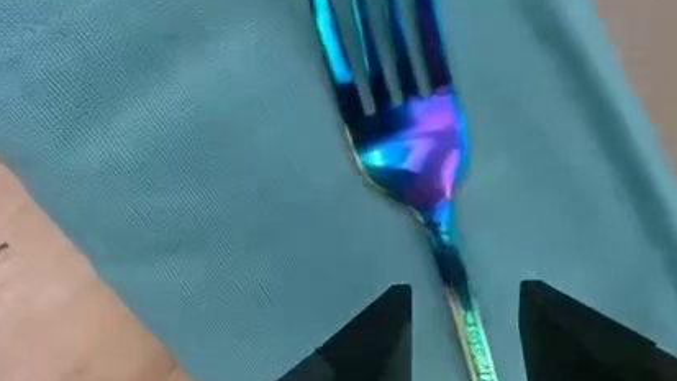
If you covered the right half of this photo with your hand, would most of the napkin at (187, 128) still be visible?
=> yes
Suppose the image were accidentally flipped left-to-right. On which side of centre would the napkin at (187, 128) then be, right or left?
=> right
